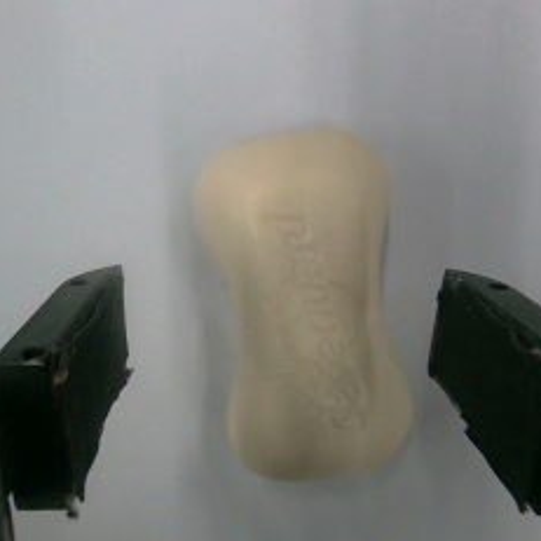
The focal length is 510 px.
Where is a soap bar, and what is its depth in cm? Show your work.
Position in the image: (293, 186)
Opposite edges: (285, 135), (321, 477)
Size in pixels = sqrt((321 - 285)^2 + (477 - 135)^2) = 344 px
Physical size: about 9.0 cm
Distance = focal length * physical size / size in pixels = 510 * 9.0 / 344 = 13.3 cm
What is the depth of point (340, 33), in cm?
14.6
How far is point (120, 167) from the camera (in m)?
0.149
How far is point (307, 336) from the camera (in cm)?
12.2
